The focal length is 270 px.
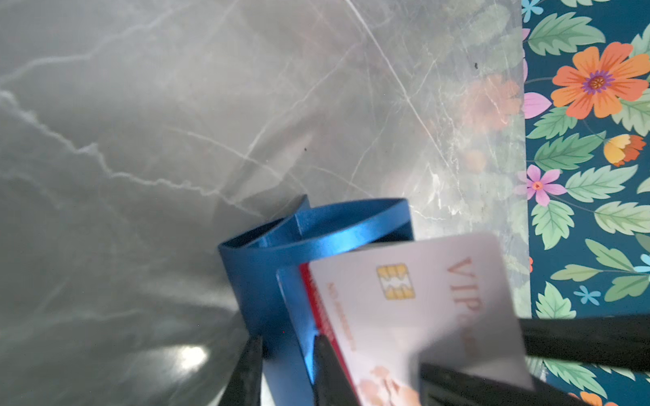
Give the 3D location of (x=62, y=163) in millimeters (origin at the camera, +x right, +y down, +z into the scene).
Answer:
(-62, -9, 56)

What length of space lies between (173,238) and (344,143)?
84 mm

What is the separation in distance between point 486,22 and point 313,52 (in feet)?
0.813

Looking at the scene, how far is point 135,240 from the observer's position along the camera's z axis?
0.068 meters

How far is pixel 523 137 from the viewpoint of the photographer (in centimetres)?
39.6

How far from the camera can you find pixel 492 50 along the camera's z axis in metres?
0.291

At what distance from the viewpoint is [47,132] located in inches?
2.14

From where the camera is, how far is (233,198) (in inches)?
3.49

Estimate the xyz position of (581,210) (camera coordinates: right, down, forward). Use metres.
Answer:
(0.379, 0.010, 0.459)

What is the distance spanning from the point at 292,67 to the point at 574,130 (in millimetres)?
499

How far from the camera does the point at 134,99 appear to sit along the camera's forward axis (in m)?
0.067

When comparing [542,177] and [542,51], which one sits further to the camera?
[542,177]

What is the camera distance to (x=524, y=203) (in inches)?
15.95

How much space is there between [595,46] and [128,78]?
553 millimetres

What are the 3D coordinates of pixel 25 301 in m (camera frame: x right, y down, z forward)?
(-0.067, 0.021, 0.053)

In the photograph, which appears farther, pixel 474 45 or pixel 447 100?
pixel 474 45

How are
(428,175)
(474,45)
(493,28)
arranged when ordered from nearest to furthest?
(428,175), (474,45), (493,28)

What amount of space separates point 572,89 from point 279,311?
0.532 metres

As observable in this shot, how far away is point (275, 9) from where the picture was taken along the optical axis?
0.099 metres

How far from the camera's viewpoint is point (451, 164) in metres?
0.220

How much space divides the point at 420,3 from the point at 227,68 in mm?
156

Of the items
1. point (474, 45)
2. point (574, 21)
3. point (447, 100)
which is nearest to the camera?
point (447, 100)

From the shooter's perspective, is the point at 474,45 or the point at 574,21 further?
the point at 574,21
